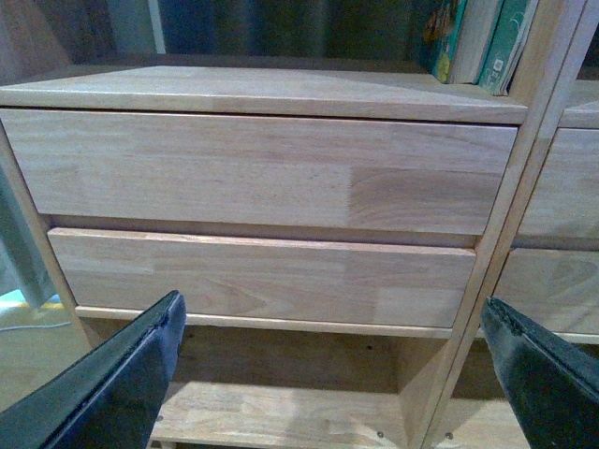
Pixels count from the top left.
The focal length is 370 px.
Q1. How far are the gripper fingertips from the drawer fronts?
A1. 33.0 centimetres

